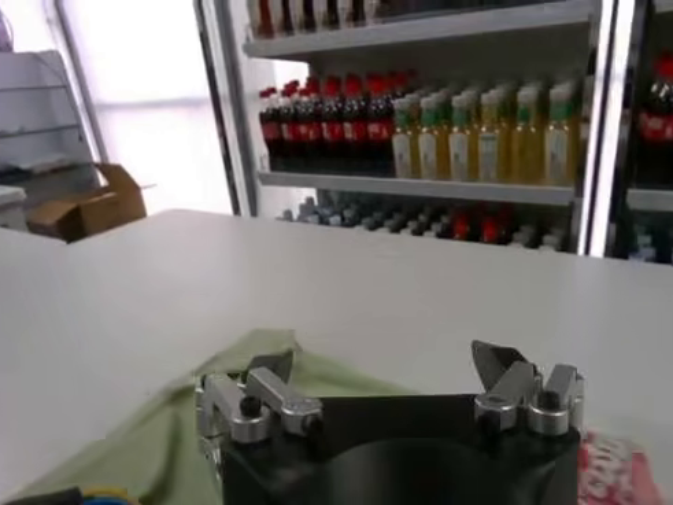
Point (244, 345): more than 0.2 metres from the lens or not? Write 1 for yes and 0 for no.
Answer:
1
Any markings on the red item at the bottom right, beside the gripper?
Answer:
Yes, it has pale lettering printed on the red.
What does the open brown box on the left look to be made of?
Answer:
Cardboard
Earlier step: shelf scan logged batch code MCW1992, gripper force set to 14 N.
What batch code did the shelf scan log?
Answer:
MCW1992
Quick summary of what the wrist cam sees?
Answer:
A gripper faces a white tabletop with a crumpled cloth on it, with shelves of bottled drinks behind and an open box off to the left.
